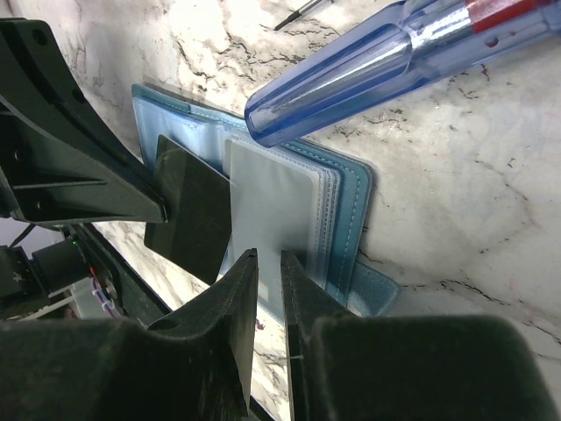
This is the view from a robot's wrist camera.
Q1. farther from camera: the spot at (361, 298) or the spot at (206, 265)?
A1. The spot at (206, 265).

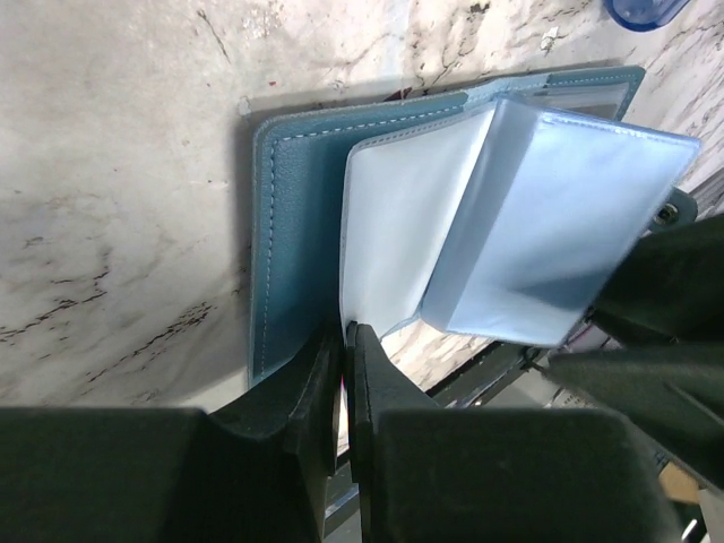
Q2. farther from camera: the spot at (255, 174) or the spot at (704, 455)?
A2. The spot at (704, 455).

